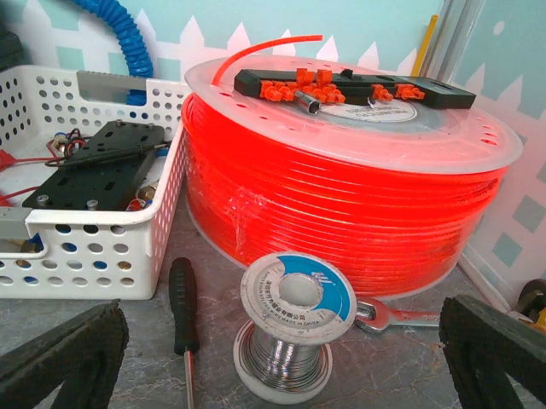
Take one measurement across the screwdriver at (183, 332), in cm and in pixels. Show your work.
True size ~ 1.4 cm
Edges: (175, 333), (196, 332)
Size in the image = sqrt((196 - 175)**2 + (333 - 332)**2) = 21 px
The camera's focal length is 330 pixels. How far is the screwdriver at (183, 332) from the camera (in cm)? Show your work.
Depth = focal length * true size / size in the image = 330 * 1.4 / 21 = 22.0 cm
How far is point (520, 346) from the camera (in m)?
0.063
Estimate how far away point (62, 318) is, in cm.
21.4
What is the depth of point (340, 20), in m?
0.420
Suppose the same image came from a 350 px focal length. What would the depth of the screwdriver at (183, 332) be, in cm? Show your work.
Depth = focal length * true size / size in the image = 350 * 1.4 / 21 = 23.3 cm
